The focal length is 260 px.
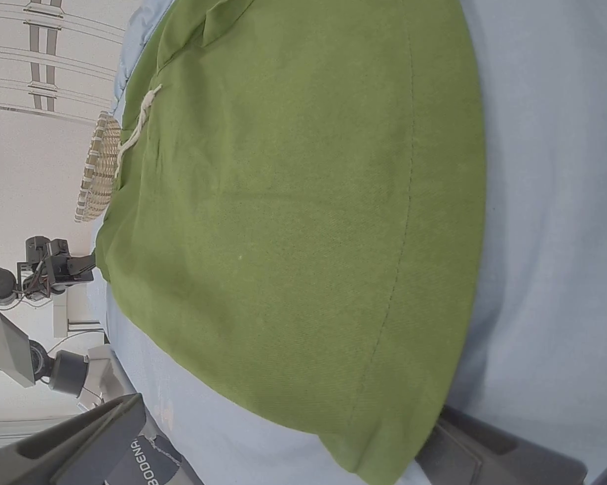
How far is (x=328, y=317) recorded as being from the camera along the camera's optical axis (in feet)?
0.282

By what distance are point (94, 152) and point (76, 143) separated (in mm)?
2593

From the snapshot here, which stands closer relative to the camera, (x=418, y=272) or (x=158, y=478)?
(x=418, y=272)

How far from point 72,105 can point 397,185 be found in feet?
8.578

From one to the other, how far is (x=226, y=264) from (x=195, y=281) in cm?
3.1

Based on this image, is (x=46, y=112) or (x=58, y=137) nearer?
(x=46, y=112)

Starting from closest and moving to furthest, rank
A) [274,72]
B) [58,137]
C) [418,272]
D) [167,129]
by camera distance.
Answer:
[418,272] → [274,72] → [167,129] → [58,137]

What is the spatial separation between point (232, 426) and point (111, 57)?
201.9cm

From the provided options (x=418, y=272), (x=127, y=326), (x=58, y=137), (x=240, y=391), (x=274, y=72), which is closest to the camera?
(x=418, y=272)

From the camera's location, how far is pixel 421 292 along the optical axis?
6.8cm

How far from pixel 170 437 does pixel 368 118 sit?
26.2cm

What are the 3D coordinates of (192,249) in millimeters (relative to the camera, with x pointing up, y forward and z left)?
(-4, 148, 68)

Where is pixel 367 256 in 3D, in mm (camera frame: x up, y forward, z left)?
(-4, 82, -20)

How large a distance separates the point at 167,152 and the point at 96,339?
142.77 inches

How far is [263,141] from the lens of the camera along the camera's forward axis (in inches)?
4.69

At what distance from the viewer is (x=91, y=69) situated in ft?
3.866

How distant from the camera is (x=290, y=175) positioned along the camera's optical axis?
0.108 m

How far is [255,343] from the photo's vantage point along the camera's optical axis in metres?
0.102

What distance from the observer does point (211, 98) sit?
16.3 cm

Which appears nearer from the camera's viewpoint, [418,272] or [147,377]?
[418,272]

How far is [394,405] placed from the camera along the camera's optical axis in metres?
0.063

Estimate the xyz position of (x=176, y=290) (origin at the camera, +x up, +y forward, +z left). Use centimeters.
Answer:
(-2.9, 14.4, 7.8)

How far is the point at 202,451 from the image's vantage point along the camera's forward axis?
13.2cm
